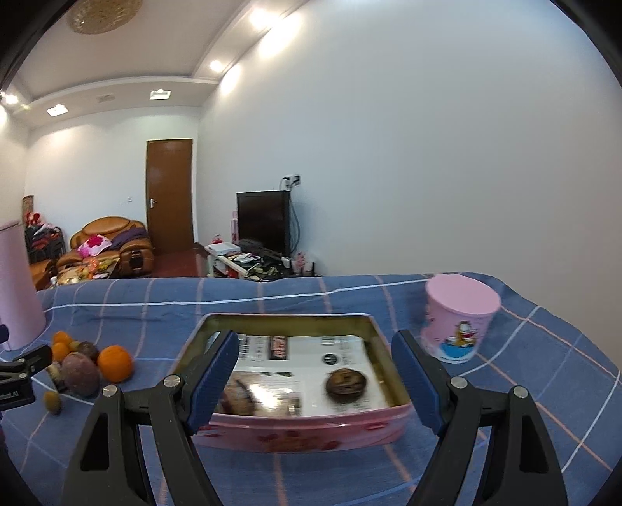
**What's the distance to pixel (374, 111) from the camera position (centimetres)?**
103.2

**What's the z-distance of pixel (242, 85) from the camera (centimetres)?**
205.8

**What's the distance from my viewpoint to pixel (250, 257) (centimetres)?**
181.3

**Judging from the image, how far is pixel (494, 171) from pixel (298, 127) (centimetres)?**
131.9

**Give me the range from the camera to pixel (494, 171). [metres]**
0.675

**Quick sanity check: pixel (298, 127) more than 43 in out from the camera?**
Yes.

